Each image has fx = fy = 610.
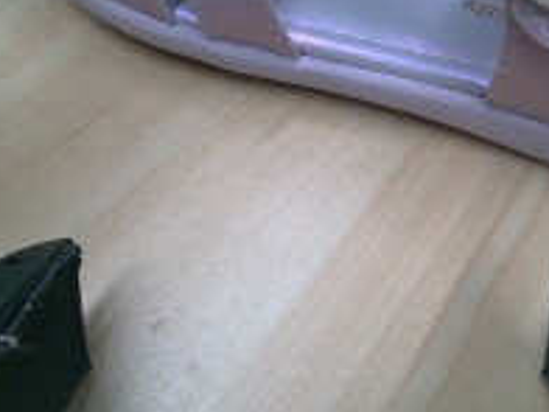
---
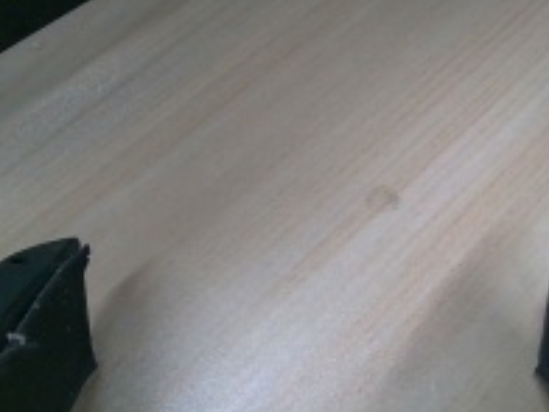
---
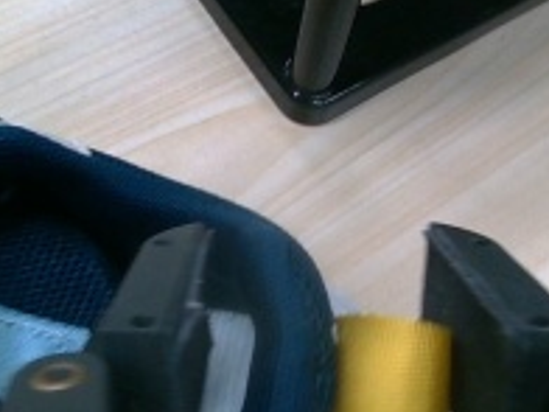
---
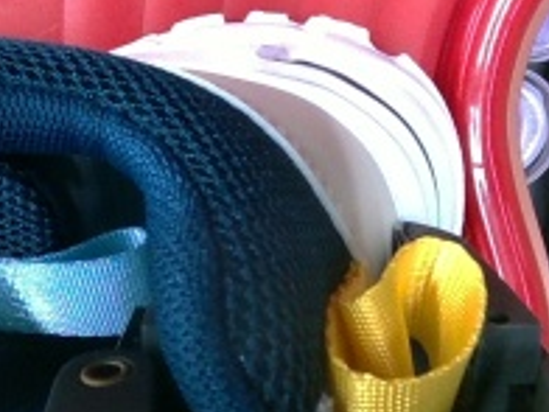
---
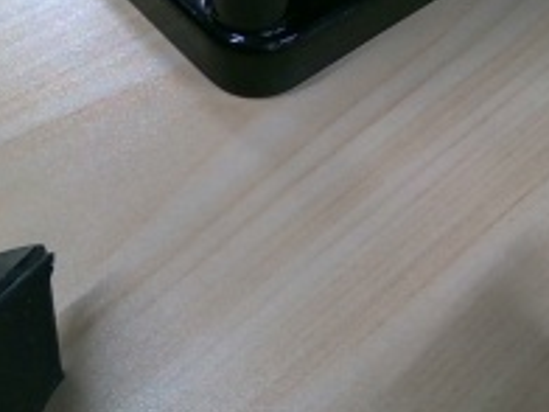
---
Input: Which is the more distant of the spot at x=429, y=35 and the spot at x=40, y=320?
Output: the spot at x=429, y=35
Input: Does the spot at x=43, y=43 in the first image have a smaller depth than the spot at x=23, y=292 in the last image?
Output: nope
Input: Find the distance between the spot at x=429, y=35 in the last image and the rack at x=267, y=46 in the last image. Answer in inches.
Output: roughly 1.6 inches
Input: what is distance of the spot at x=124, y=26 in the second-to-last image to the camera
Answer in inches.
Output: roughly 5.7 inches
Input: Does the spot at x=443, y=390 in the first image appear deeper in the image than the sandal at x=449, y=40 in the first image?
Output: nope
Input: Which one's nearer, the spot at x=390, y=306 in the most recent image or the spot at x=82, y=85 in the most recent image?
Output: the spot at x=390, y=306 in the most recent image
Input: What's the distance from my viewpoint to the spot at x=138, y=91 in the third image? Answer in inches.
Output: roughly 8.7 inches
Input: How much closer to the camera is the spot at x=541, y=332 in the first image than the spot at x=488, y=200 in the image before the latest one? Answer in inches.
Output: 1.6 inches
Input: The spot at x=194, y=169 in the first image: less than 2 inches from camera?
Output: nope
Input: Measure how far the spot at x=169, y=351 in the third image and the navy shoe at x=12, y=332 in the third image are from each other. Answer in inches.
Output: roughly 2.8 inches
